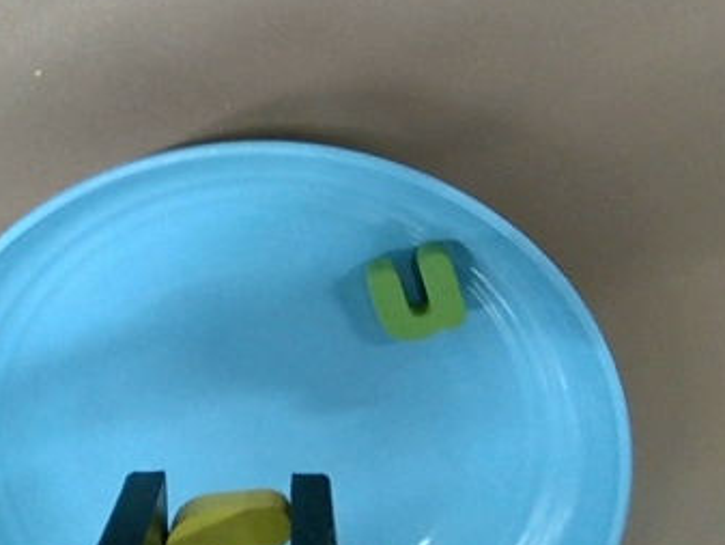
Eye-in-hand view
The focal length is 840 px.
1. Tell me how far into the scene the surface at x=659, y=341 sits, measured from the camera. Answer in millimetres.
251 mm
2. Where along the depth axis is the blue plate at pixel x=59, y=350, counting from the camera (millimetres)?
228 mm
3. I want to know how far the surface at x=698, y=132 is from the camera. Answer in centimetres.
23.0 cm
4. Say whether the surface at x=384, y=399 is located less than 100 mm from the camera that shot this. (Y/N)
N
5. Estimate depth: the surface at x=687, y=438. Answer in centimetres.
26.3 cm
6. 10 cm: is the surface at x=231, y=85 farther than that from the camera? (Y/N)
Y
